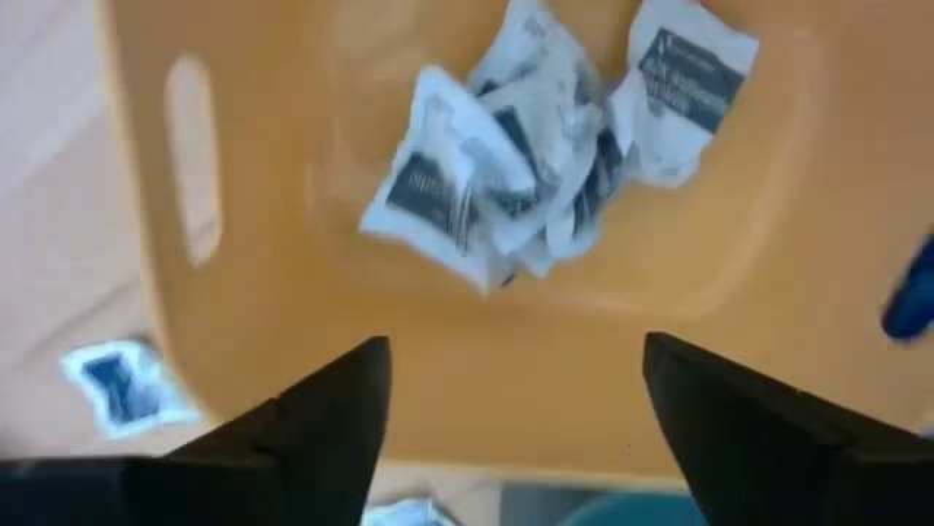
what in-plane offset gets the end effector aligned with the white packet @ x=458, y=154 in the wrist cam view
(in mm) No need to be exact.
13 left, 41 up
How far laterally do the gripper fingers have to travel to be aligned with the dark blue label @ x=692, y=82? (in mm) No need to be exact.
56 right
Does the yellow tray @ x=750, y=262 appear on the right-hand side relative to the gripper? Answer yes or no.
Yes
tcp to the yellow tray along the approach axis, how far
(in mm) No need to be exact. Number only.
78
Operator here: in the gripper camera, should I jog up or down to aim at the dark blue label @ x=692, y=82?
up
